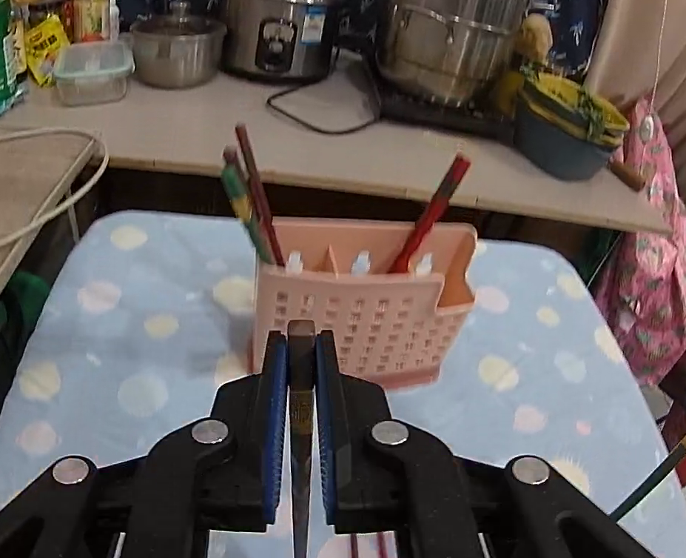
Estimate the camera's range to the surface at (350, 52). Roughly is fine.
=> Looks like 1.10 metres.
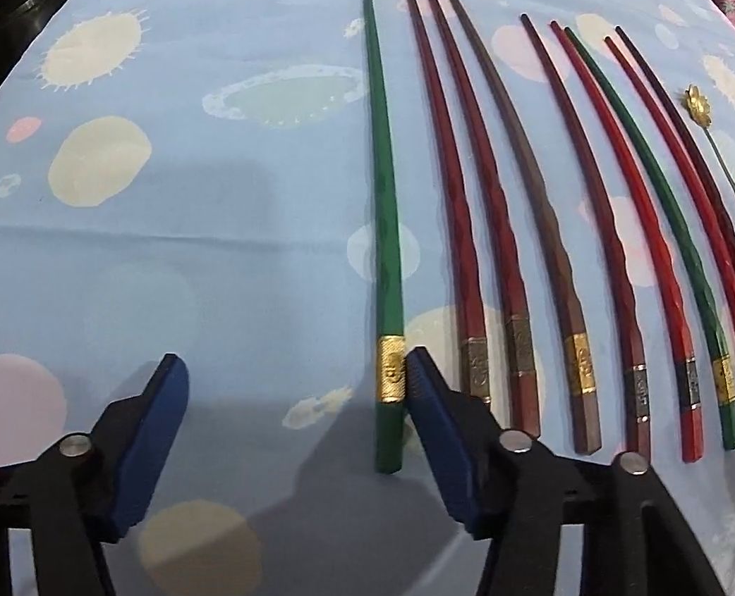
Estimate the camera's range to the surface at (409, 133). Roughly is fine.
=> Looks like 0.16 metres.
